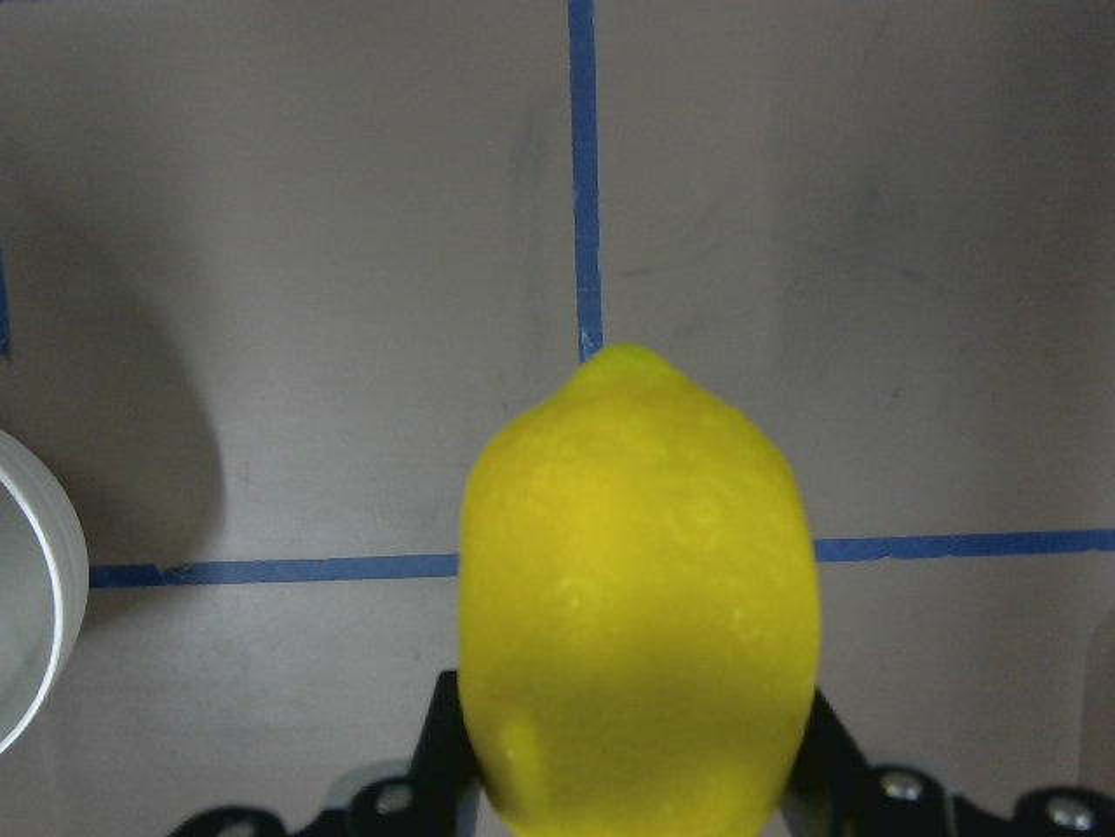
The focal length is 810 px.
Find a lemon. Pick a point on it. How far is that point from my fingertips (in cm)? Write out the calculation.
Where the fingertips would meet: at (620, 710), depth ~ 16.0 cm
Lemon: at (643, 604), depth ~ 11.8 cm
Forward = object depth - fingertip depth = 11.8 - 16.0 = -4.2 cm
Right of the fingertips ~ 0.0 cm
Down from the fingertips ~ -3.1 cm
Total distance = sqrt(forward**2 + right**2 + down**2) = sqrt((-4.2)**2 + 0.0**2 + (-3.1)**2) = 5.2 cm
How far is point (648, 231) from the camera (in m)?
0.325
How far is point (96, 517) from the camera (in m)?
0.345
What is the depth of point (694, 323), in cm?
33.0
